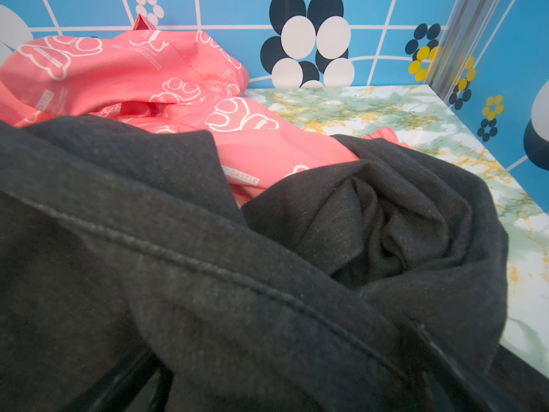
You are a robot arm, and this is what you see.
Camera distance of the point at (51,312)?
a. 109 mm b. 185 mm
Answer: a.
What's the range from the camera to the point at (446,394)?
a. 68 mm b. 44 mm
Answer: a.
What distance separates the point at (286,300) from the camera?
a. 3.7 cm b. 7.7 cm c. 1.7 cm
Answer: b.
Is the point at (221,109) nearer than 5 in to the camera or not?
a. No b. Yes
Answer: a.
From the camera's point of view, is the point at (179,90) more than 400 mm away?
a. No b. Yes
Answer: a.
